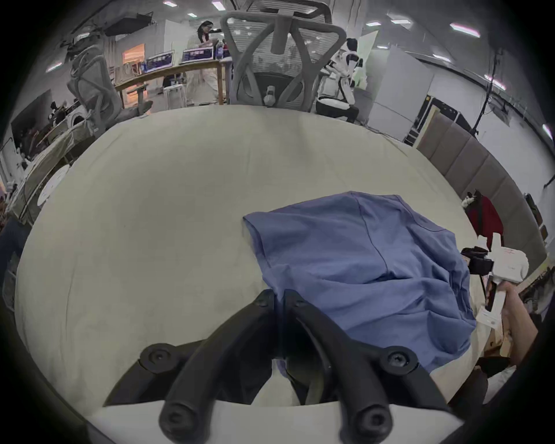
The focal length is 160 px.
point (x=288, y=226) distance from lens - 23 centimetres
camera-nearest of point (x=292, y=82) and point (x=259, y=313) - point (x=259, y=313)
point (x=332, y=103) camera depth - 209 centimetres
